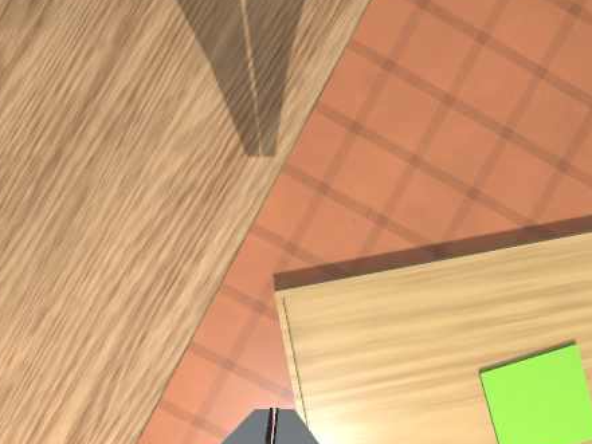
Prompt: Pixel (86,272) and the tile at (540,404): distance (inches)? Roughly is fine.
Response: Approx. 11 inches.

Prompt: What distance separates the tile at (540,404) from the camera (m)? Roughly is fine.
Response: Approx. 0.25 metres.

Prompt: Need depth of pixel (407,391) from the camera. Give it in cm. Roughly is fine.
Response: Approx. 25 centimetres.

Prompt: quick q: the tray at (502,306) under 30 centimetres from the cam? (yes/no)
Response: Yes.

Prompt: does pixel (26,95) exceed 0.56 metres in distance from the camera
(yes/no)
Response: No.

